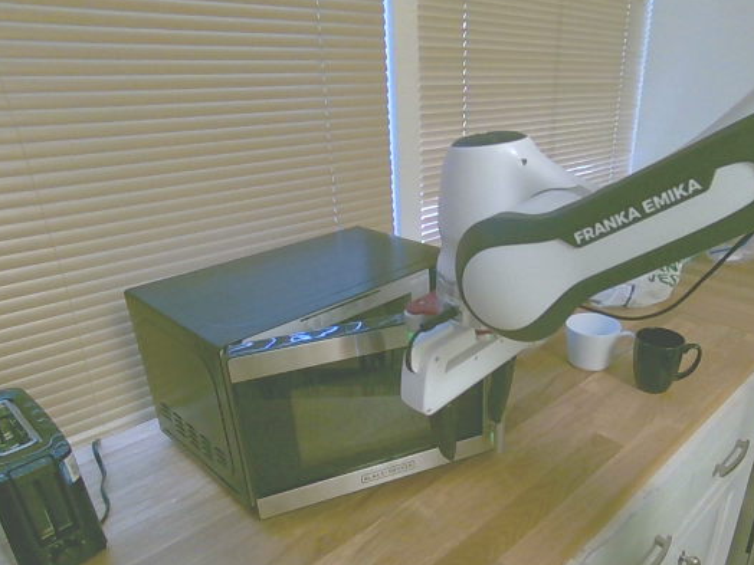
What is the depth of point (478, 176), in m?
0.493
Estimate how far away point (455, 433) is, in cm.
63.3
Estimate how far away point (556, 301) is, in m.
0.404
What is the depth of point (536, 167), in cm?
48.9
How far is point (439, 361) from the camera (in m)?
0.547
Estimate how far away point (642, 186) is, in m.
0.355
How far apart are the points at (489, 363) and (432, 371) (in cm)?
9.8
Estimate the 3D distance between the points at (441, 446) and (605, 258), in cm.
34.5
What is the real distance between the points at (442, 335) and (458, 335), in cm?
1.6
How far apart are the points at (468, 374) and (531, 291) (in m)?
0.210
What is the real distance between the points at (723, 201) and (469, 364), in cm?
31.2
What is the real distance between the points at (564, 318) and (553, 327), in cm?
1.2
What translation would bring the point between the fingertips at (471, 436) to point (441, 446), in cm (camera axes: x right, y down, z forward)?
-3.5, 0.3, -3.8
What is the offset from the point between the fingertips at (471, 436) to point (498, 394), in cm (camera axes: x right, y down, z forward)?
3.3, -4.9, 0.2
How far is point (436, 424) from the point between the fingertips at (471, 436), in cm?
7.4
